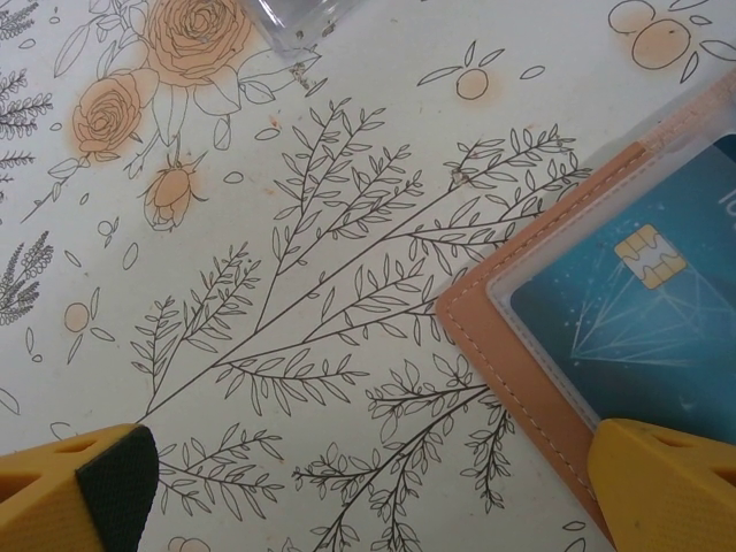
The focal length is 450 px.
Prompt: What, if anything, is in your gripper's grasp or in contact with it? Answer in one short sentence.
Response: Nothing is held between the fingers, though the right finger overlaps the card holder in view and may be touching it.

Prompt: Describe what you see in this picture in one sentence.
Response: Two yellow gripper fingers are above a white surface printed with leafy branches and orange flowers, with a blue chip card in a tan holder at the right and part of a clear plastic object at the top.

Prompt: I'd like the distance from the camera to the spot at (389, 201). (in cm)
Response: 11.7 cm.

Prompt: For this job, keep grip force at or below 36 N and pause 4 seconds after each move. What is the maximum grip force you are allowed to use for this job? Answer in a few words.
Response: 36 N at most

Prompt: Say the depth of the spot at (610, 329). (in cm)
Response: 9.3 cm.

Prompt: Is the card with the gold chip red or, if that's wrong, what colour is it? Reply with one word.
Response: Blue

